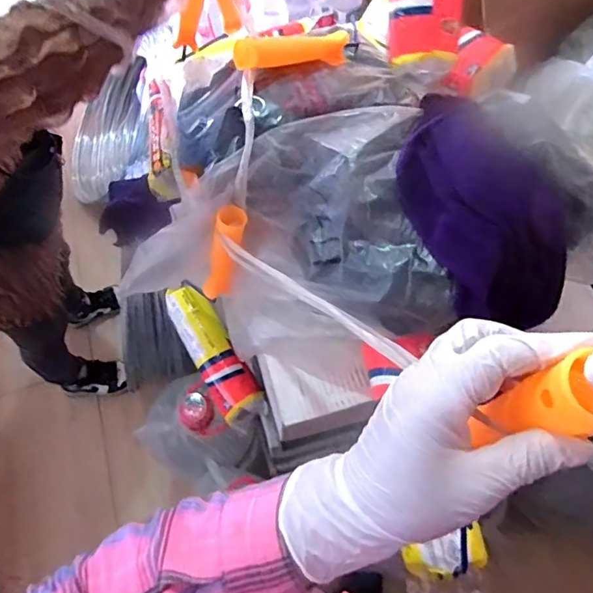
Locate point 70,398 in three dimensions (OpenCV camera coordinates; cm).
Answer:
(-66.4, 29.5, 144.4)

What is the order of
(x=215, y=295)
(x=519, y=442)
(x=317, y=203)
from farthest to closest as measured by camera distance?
(x=215, y=295), (x=317, y=203), (x=519, y=442)

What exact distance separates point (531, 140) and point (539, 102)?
361mm

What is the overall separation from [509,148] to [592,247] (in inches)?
4.72

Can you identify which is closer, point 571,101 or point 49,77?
point 49,77

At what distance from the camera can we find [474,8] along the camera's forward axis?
76.1 cm

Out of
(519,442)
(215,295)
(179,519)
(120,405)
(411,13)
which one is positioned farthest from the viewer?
(120,405)

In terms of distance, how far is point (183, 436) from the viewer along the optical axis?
1.07m

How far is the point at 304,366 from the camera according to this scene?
550 mm

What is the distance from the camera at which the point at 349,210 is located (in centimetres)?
48.5

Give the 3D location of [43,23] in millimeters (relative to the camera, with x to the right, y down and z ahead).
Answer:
(-187, -203, 338)

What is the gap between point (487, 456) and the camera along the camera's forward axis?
10.28 inches

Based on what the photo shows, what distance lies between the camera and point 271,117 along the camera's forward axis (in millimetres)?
547

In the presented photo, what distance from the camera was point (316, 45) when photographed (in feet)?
1.88

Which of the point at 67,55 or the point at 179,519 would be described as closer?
the point at 179,519

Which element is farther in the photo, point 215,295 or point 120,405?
point 120,405

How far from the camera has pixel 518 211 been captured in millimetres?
456

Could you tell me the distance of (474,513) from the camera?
0.844ft

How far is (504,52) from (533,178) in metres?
0.24

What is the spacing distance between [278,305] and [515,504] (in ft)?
2.77

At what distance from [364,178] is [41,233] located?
0.61m

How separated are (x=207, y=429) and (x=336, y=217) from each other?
2.333 ft

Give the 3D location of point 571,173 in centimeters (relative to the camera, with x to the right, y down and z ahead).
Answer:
(24.4, -11.2, 45.9)
